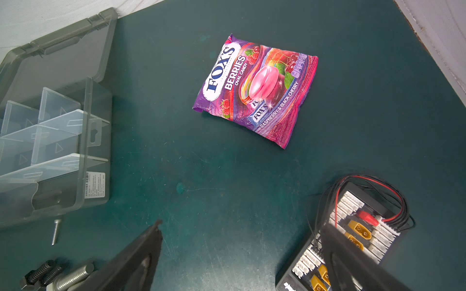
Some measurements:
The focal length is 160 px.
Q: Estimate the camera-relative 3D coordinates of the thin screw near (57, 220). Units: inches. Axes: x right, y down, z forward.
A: (-11.6, 4.7, 10.4)
